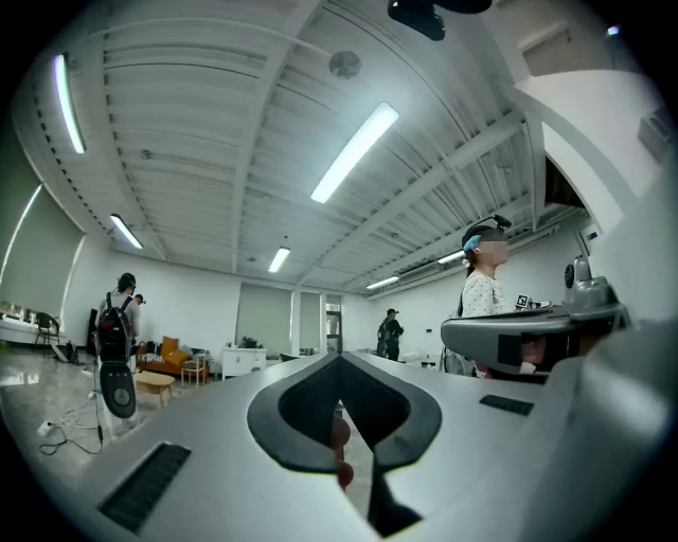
Q: In three-dimensional space, how far apart are the surface at (244, 256) and the surface at (379, 152)?
A: about 3.38 metres
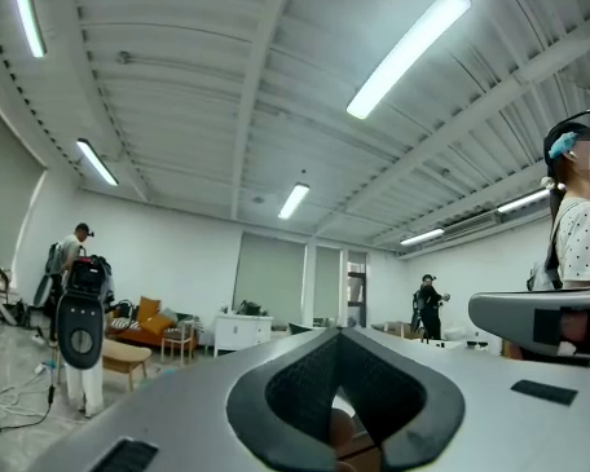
Q: In three-dimensional space, how far apart are the surface at (498, 203) and the surface at (220, 144)?
A: about 4.92 metres
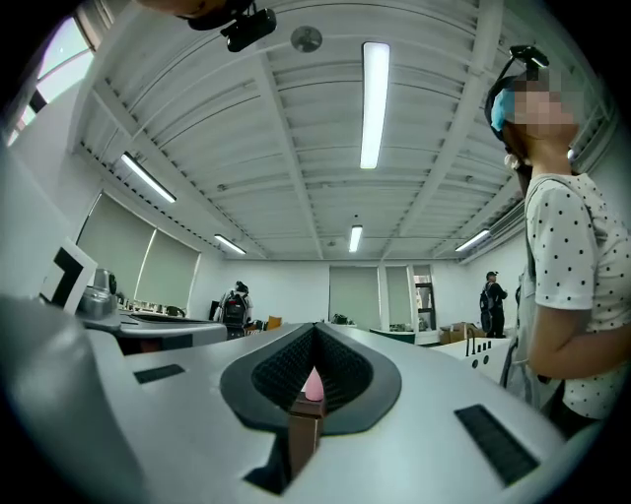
Q: In three-dimensional space, how far apart are the surface at (287, 224) and the surface at (386, 179)?
A: about 2.19 metres
